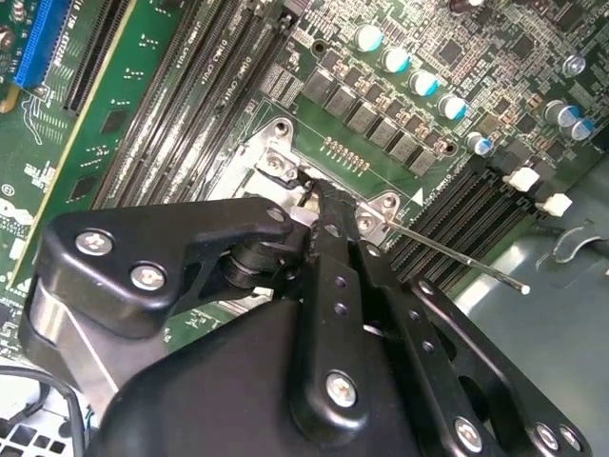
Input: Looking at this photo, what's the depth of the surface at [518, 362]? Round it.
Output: 15 cm
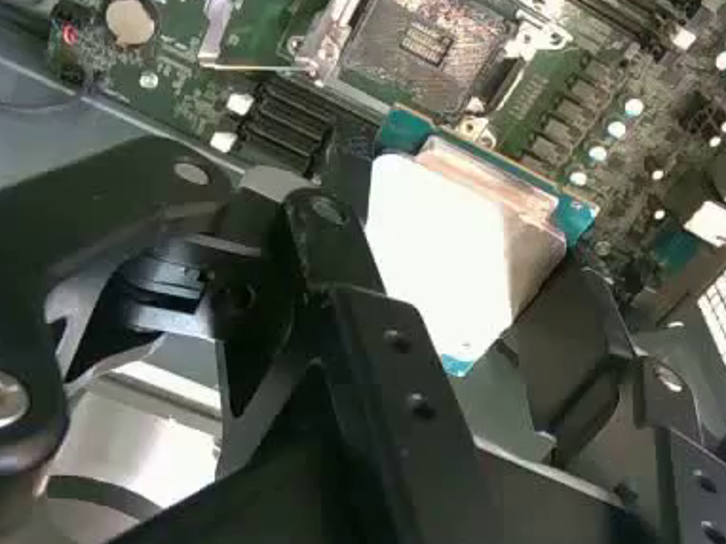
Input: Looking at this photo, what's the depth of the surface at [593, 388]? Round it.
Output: 12 cm
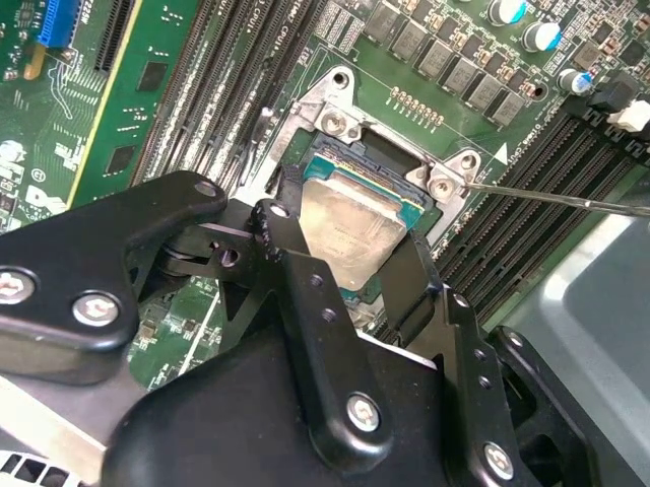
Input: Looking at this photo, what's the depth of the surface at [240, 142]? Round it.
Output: 15 cm
